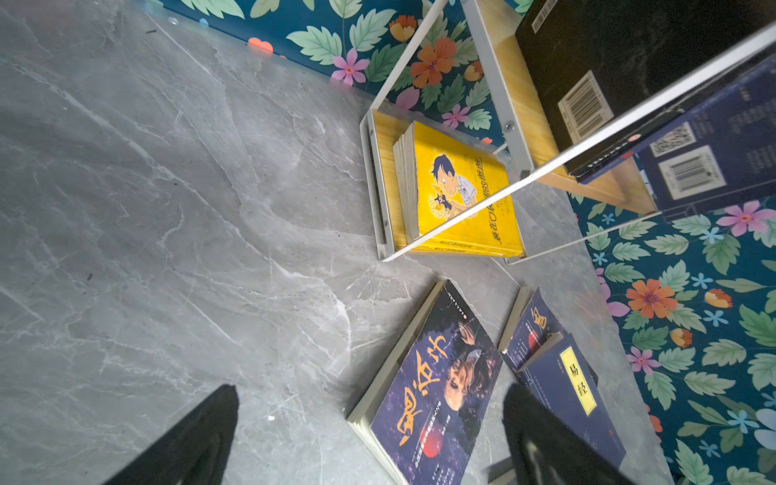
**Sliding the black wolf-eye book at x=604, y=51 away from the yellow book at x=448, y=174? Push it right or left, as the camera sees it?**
Right

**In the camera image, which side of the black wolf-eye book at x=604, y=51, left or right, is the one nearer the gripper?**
Left

